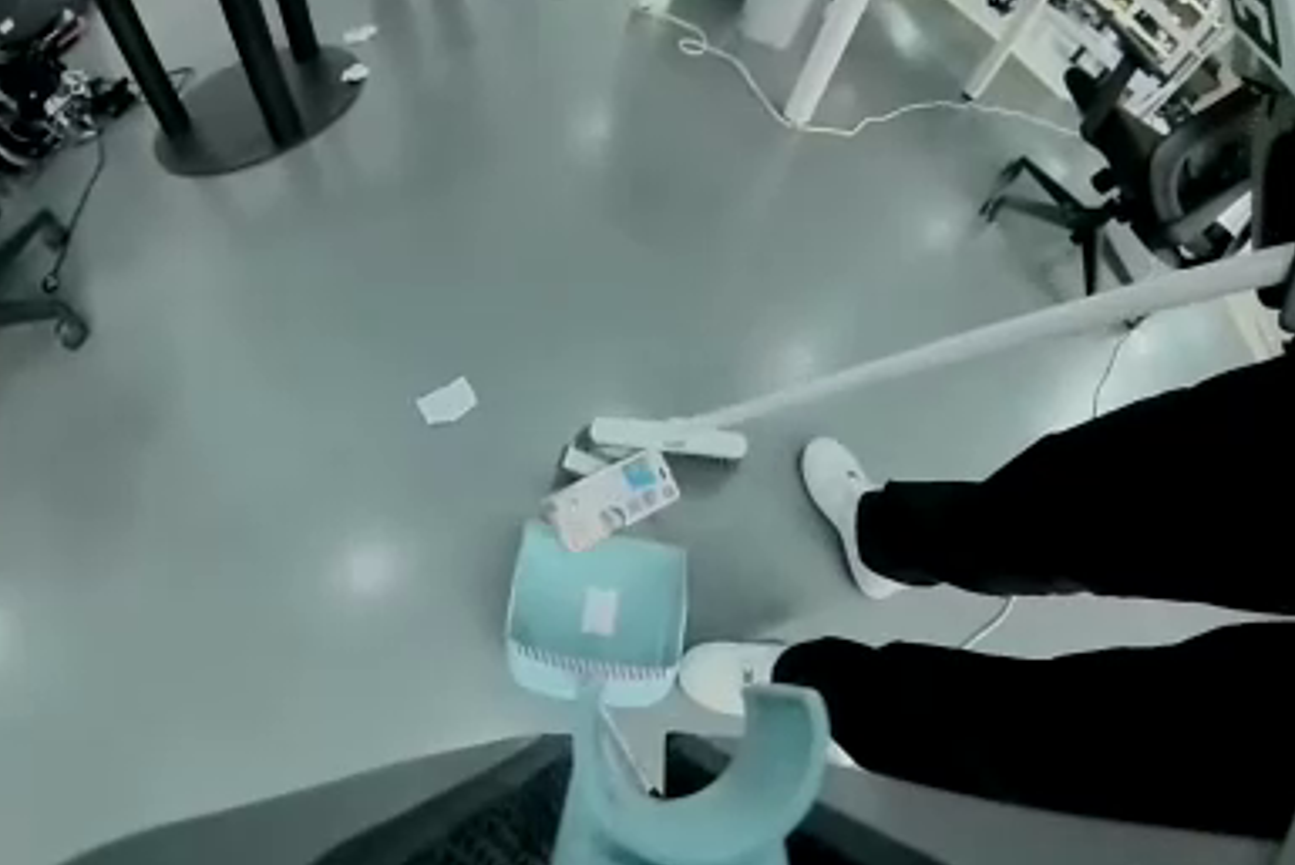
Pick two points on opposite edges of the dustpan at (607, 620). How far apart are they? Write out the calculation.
Actual size ≈ 25.7 cm
Endpoints: (508, 604), (681, 632)
Size in pixels = sqrt((681 - 508)^2 + (632 - 604)^2) = 175 px
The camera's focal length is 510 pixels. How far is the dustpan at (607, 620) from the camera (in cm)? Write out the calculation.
Depth = focal length * actual size / size in pixels = 510 * 25.7 / 175 = 74.9 cm
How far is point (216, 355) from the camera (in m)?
0.755
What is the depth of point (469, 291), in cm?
86.2
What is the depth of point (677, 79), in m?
1.174
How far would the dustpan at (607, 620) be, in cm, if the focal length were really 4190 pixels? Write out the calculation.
Depth = focal length * actual size / size in pixels = 4190 * 25.7 / 175 = 615.3 cm
